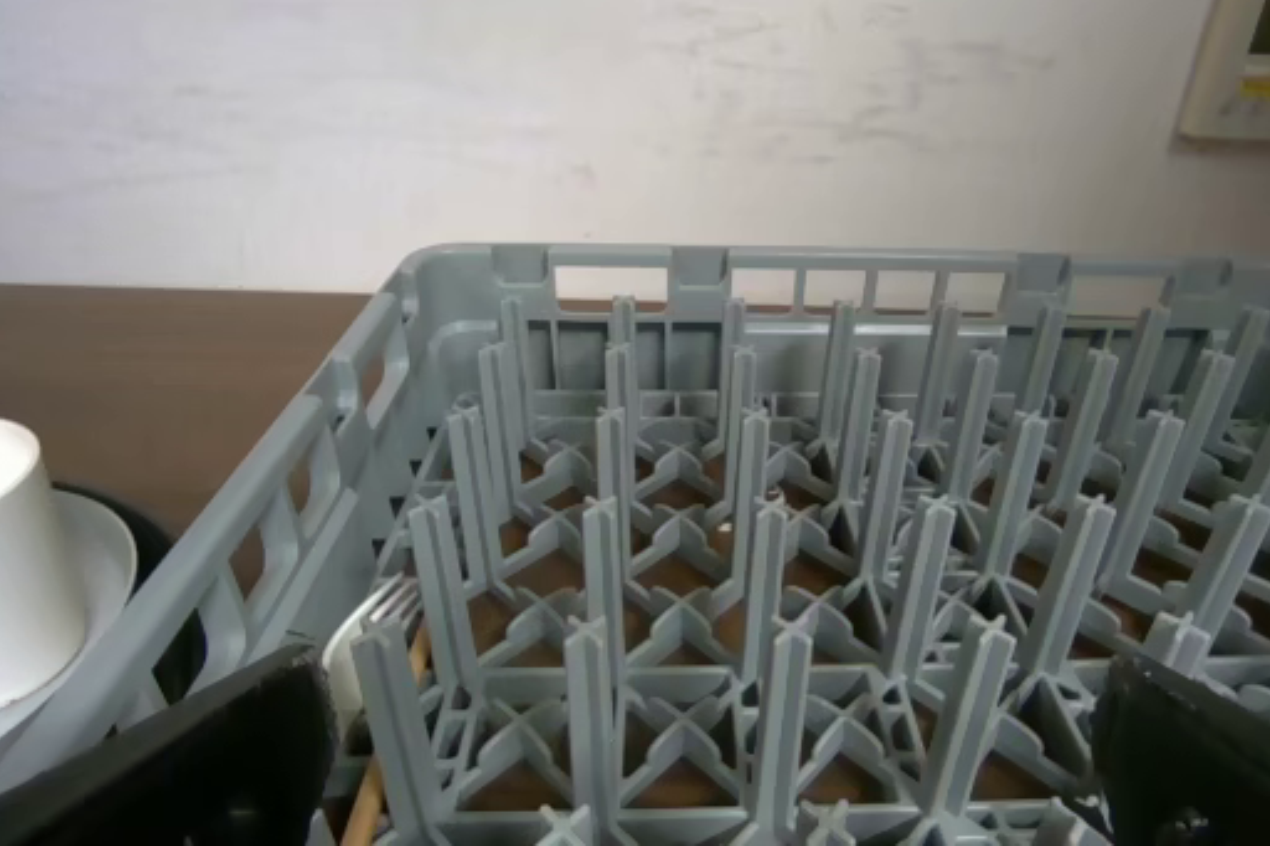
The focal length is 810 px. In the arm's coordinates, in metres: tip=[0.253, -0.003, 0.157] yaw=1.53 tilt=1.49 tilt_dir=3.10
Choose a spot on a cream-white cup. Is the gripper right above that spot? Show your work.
Cream-white cup: pixel (6, 596)
Spot straight below the gripper: below the picture
Gap right in the picture ≈ -0.217 m
Gap up in the picture ≈ 0.119 m
Picture right, in the arm's axes = (cos(yaw), sin(yaw)) = (cos(1.53), sin(1.53)) = (0.041, 0.999)
Picture up, in the arm's axes = (-sin(yaw), cos(yaw)) = (-0.999, 0.041)
Move = gap right * picture right + gap up * picture up = -0.217 * (0.041, 0.999) + 0.119 * (-0.999, 0.041) = (-0.128, -0.212) m
New position = tip + move = (0.253, -0.003) + (-0.128, -0.212) = (0.125, -0.215) m
Length of the move = sqrt((-0.128)^2 + (-0.212)^2) = 0.248 m
Lined up (within 0.02 m)? 0.248 >= 0.02, so no
